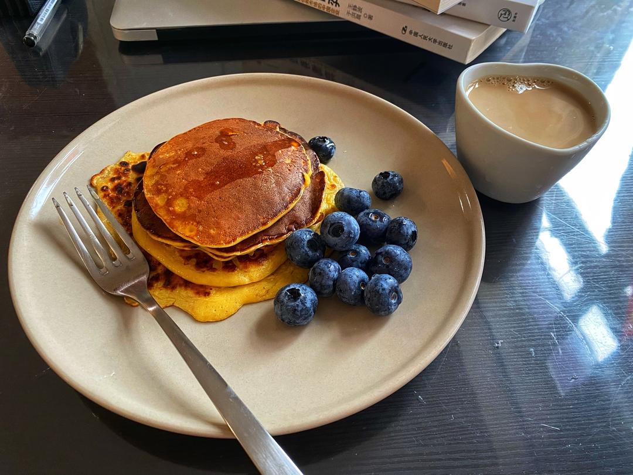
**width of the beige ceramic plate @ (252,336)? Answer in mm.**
234 millimeters

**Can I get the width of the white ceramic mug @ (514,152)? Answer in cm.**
8.7 centimeters

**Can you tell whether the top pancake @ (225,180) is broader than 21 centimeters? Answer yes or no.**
no

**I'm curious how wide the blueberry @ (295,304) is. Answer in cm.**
2.1 centimeters

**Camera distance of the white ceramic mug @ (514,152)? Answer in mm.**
384 millimeters

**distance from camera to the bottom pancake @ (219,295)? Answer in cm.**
36.8 centimeters

